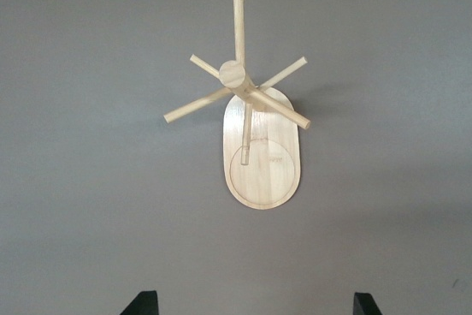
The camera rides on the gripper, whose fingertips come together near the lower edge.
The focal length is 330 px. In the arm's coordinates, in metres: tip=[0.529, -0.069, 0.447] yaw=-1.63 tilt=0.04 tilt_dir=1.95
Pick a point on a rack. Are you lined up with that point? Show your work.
Rack: pixel (261, 161)
Where the gripper would land: (279, 195)
Error right in the picture ≈ -0.032 m
Error up in the picture ≈ 0.062 m
Picture right, in the arm's axes = (cos(yaw), sin(yaw)) = (cos(-1.63), sin(-1.63)) = (-0.059, -0.998)
Picture up, in the arm's axes = (-sin(yaw), cos(yaw)) = (0.998, -0.059)
Move = error right * picture right + error up * picture up = -0.032 * (-0.059, -0.998) + 0.062 * (0.998, -0.059) = (0.064, 0.028) m
Goal = tip + move = (0.529, -0.069) + (0.064, 0.028) = (0.593, -0.041) m
Length of the move = sqrt(0.064^2 + 0.028^2) = 0.070 m
Lined up (within 0.02 m)? 0.070 >= 0.02, so no
